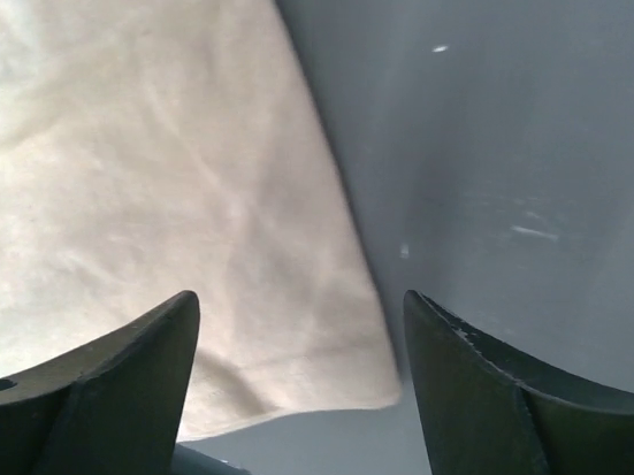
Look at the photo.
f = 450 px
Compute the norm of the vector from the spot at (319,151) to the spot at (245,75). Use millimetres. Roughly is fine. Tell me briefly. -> approx 39 millimeters
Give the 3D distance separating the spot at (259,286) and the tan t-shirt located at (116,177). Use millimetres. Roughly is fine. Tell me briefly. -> Approximately 75 millimeters.
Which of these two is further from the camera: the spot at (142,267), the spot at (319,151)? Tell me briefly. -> It would be the spot at (142,267).
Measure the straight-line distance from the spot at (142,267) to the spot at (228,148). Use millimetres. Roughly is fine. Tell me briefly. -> ~65 millimeters
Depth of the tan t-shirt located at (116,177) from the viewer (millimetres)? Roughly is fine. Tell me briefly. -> About 186 millimeters.
